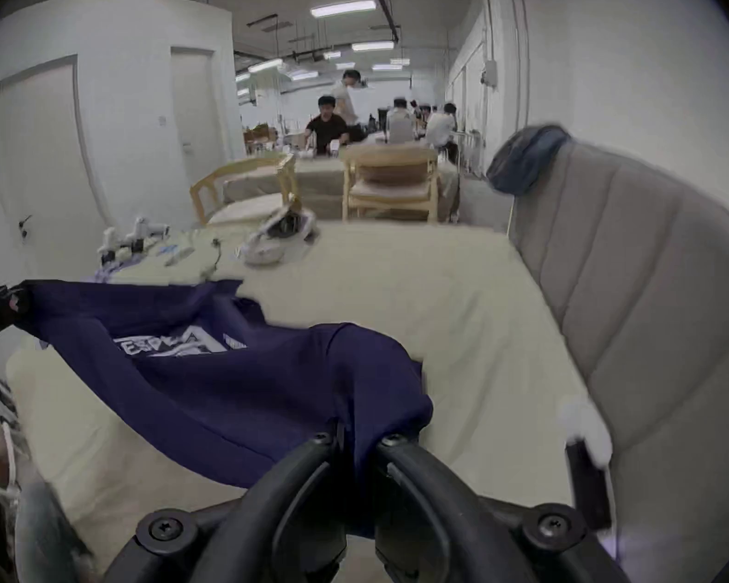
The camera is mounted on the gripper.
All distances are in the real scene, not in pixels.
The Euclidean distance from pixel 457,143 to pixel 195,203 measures 450 cm.
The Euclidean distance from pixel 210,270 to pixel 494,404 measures 82 cm.
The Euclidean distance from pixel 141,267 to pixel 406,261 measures 105 cm.
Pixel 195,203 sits 125 cm from the camera.
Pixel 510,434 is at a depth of 30 cm.
